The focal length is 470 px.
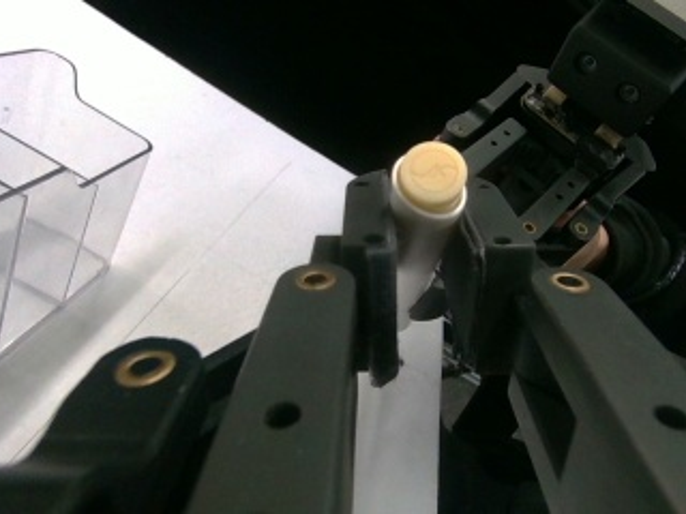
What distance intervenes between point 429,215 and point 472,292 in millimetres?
18

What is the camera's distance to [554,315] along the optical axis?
6.9 centimetres

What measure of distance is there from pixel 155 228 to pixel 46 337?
11.0cm

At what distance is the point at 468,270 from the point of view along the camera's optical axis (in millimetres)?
89

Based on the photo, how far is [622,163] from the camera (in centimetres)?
18.8

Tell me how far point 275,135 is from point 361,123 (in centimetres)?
57.3

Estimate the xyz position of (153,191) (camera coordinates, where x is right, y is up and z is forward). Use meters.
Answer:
(-0.137, 0.048, 0.353)

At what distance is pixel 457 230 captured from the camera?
0.314ft

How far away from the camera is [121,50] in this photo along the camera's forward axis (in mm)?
480

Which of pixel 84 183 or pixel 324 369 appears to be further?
pixel 84 183

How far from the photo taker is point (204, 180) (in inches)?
15.56

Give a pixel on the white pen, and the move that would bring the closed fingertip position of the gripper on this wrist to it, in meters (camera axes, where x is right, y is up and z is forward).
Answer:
[419, 243], offset (0.002, -0.002, -0.008)

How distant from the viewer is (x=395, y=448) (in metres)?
0.29

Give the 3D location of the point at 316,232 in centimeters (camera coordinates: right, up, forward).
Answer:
(-2.3, 2.2, 42.4)

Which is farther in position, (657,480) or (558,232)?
(558,232)

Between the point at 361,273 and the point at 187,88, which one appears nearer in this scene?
the point at 361,273

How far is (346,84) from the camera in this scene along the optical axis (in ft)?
3.36
